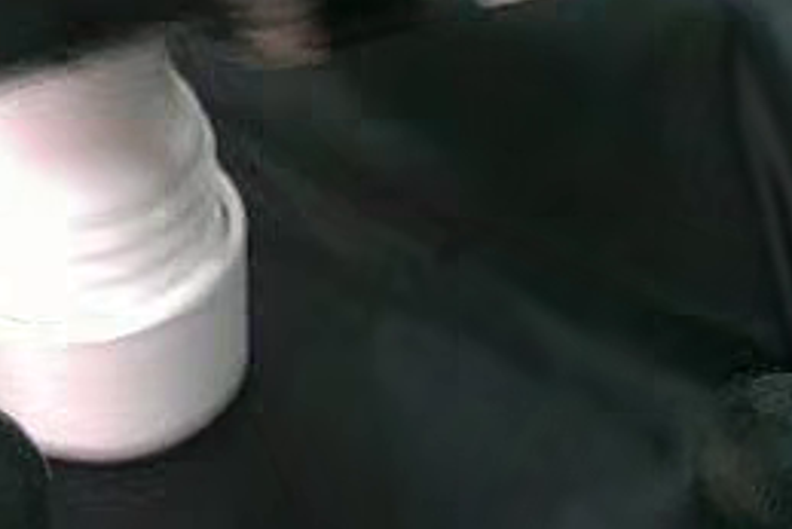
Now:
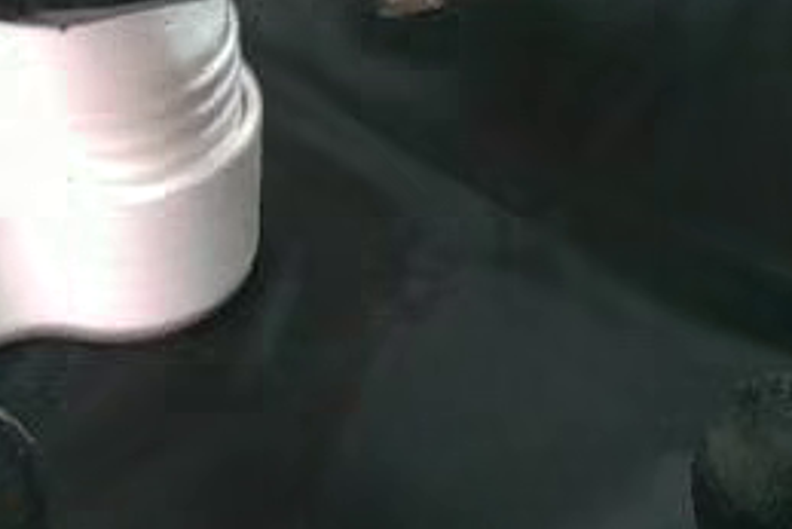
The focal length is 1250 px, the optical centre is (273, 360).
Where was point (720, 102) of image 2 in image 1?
[623, 151]
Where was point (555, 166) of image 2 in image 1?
[463, 223]
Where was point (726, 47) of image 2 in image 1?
[630, 97]
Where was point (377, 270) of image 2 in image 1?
[289, 334]
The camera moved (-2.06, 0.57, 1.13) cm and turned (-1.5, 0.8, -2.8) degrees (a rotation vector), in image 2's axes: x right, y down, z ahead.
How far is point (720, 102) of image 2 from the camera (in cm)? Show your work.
In image 1: (623, 151)
Lens distortion: small
With the camera's turn undone = (623, 151) rotated by (1.5, -0.8, 2.8) degrees = (616, 135)
Shift in x = 616 - 720 = -104 px
Pixels from centre = 616 - 273 = 343 px
Depth = (focal length × move right - pixels from centre × move ahead) / shift = (1250 × (-2.06) - 343 × 1.13) / (-104) = (-2575 - 387.59) / (-104) = -2962.59 / (-104) = 28.5 cm
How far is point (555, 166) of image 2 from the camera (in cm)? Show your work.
In image 1: (463, 223)
Lens distortion: small
With the camera's turn undone = (463, 223) rotated by (1.5, -0.8, 2.8) degrees = (453, 199)
Shift in x = 453 - 555 = -102 px
Pixels from centre = 453 - 273 = 180 px
Depth = (focal length × move right - pixels from centre × move ahead) / shift = (1250 × (-2.06) - 180 × 1.13) / (-102) = (-2575 - 203.4) / (-102) = -2778.4 / (-102) = 27.2 cm
